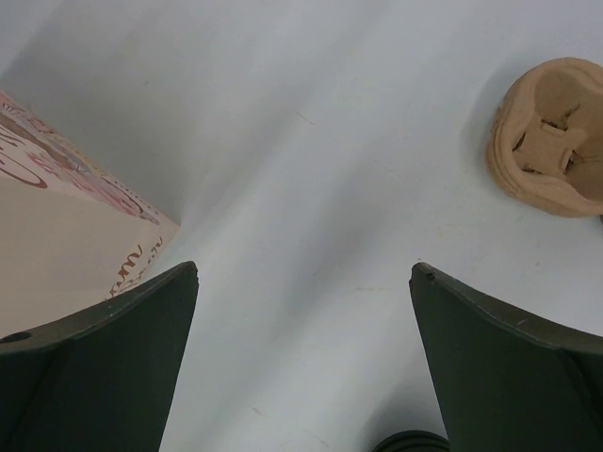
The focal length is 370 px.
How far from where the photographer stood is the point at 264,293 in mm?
314

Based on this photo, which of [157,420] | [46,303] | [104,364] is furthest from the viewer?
[46,303]

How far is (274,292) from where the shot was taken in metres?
0.314

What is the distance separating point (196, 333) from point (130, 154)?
0.166 meters

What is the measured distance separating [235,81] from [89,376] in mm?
298

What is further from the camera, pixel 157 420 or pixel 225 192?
pixel 225 192

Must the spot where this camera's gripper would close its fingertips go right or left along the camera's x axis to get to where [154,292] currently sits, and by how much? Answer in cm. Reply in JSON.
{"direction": "left", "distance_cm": 4.4}

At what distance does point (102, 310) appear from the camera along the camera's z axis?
0.312 ft

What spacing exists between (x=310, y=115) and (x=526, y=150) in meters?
0.181

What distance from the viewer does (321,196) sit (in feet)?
1.045

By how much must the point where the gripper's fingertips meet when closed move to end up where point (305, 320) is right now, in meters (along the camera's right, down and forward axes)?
(0.001, 0.061, 0.162)

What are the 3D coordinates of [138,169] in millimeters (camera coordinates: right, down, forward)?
(-146, -52, 321)

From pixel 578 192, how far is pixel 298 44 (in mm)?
260

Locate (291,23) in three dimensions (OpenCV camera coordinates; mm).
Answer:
(-13, -185, 329)

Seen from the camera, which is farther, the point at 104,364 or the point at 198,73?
the point at 198,73

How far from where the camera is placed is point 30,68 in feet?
1.076

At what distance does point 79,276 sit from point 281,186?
0.554 feet

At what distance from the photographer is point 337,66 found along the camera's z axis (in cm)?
32.6

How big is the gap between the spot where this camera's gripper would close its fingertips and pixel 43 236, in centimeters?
11.4

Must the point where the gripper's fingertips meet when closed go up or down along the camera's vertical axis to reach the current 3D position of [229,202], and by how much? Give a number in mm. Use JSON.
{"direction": "up", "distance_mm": 39}

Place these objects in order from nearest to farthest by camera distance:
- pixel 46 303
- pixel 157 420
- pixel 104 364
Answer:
pixel 104 364 → pixel 157 420 → pixel 46 303

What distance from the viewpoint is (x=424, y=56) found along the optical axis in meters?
0.325

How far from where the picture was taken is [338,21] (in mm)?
328

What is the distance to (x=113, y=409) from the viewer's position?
0.086 m

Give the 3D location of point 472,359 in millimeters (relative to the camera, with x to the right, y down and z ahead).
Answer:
(43, 34, 95)

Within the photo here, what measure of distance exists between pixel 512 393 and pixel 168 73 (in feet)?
1.137
